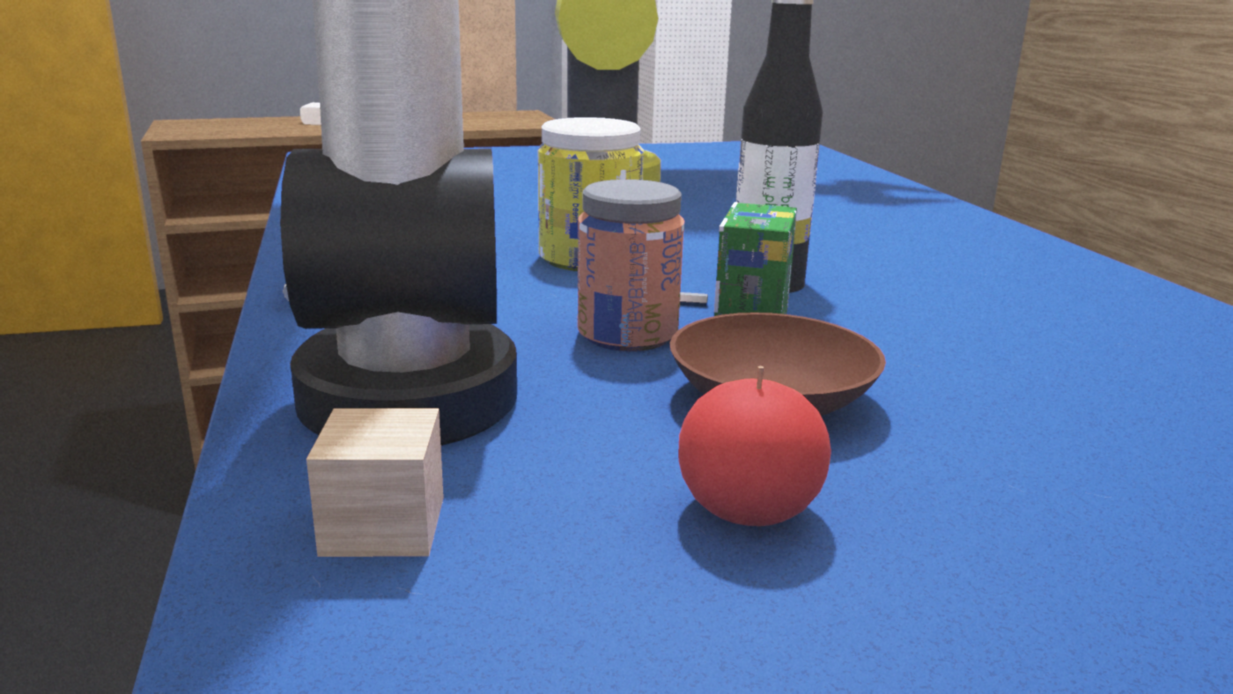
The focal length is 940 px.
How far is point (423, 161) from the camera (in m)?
0.467
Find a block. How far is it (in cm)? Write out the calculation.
Location: (376, 483)
Opposite edges: (374, 409), (374, 556)
Size in pixels = 556 - 409 = 147 px
Actual size ≈ 6.5 cm
Depth = focal length · actual size / size in pixels = 940 · 6.5 / 147 = 41.6 cm
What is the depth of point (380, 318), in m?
0.484
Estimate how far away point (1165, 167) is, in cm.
333.4
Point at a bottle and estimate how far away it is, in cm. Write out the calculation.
Location: (784, 128)
Opposite edges: (741, 140), (819, 148)
Size in pixels = √((819 - 741)² + (148 - 140)²) = 78 px
Actual size ≈ 5.8 cm
Depth = focal length · actual size / size in pixels = 940 · 5.8 / 78 = 69.9 cm
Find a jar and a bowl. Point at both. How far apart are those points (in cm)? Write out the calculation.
Jar: at (630, 264), depth ≈ 59.2 cm
Bowl: at (781, 355), depth ≈ 59.2 cm
Gap in the image plane ≈ 11.1 cm
Depth gap = 59.2 - 59.2 = 0.0 cm
Distance = √(gap in the image plane² + depth gap²) = √(11.1² + 0.0²) = 11.1 cm
